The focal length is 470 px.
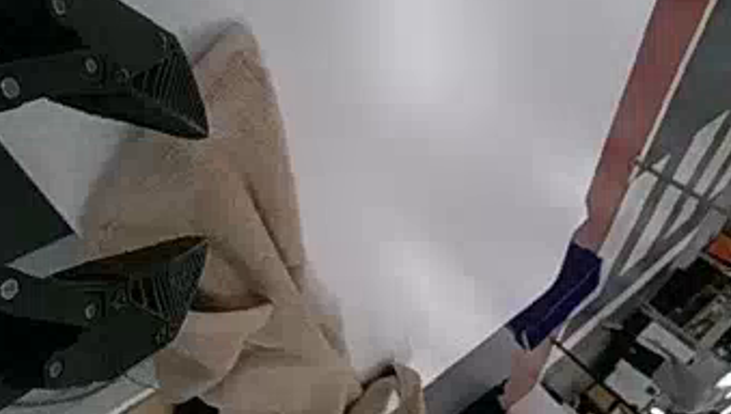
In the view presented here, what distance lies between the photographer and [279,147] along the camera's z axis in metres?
0.320

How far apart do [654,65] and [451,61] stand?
2.857 m

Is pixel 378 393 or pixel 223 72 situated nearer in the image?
pixel 223 72

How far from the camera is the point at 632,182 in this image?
3659 millimetres

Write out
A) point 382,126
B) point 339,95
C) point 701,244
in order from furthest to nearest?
1. point 701,244
2. point 382,126
3. point 339,95

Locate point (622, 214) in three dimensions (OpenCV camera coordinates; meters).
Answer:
(2.244, 0.065, 4.052)

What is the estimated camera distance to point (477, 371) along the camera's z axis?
4.380m

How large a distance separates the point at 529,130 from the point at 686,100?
359.9 centimetres

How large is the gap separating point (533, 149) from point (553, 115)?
4.6cm

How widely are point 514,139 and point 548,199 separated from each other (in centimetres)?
19.5

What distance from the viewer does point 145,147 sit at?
0.275 m

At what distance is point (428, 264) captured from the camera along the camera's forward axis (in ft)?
1.867

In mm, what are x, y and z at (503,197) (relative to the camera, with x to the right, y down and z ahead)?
(173, -13, 583)

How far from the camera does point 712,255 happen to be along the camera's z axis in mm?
7426

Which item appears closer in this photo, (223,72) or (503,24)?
(223,72)

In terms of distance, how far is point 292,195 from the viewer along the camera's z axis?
1.167 ft

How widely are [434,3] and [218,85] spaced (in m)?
0.166

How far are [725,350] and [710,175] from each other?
13.900 feet

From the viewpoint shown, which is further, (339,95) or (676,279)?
(676,279)

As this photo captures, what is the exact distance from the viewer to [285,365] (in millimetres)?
491

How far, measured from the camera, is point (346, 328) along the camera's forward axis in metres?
0.541

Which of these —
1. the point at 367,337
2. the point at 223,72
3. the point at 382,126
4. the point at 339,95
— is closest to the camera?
the point at 223,72

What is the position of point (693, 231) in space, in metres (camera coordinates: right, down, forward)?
(4.707, 0.355, 6.630)
